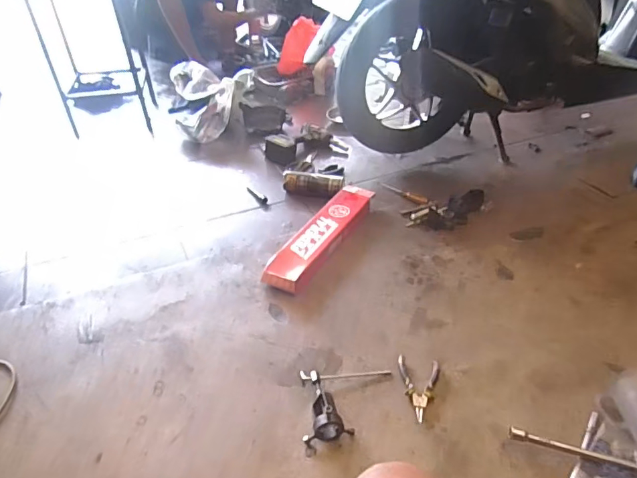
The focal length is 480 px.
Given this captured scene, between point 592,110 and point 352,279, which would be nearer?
point 352,279

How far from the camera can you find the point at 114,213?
1623 millimetres

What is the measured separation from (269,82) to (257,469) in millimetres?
2075

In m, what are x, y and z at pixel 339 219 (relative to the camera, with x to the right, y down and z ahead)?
(0.062, -0.058, 1.400)

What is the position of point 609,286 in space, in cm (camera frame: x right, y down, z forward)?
(78.2, 12.7, 128.2)

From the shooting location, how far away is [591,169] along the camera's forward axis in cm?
181.5

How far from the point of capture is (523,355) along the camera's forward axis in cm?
106.7

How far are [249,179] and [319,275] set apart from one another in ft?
2.12

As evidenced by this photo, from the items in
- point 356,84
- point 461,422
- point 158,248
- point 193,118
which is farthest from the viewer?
point 193,118

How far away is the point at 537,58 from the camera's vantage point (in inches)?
64.93

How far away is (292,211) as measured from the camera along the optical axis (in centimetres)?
153.8

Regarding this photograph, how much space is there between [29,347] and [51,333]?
51 millimetres

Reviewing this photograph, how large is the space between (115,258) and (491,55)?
1378 millimetres

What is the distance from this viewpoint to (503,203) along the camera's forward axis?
1.57 m

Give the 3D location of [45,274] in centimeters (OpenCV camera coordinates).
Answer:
(-74.4, 9.6, 130.0)

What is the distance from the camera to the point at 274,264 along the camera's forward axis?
1.24 metres

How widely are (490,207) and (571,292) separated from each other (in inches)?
15.70

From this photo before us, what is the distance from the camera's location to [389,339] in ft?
3.59

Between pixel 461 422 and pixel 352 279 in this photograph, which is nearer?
pixel 461 422

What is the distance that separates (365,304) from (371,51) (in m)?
0.85

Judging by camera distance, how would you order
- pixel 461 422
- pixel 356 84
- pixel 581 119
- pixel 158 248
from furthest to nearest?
pixel 581 119
pixel 356 84
pixel 158 248
pixel 461 422

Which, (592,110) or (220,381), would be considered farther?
(592,110)

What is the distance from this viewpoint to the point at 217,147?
6.500 ft
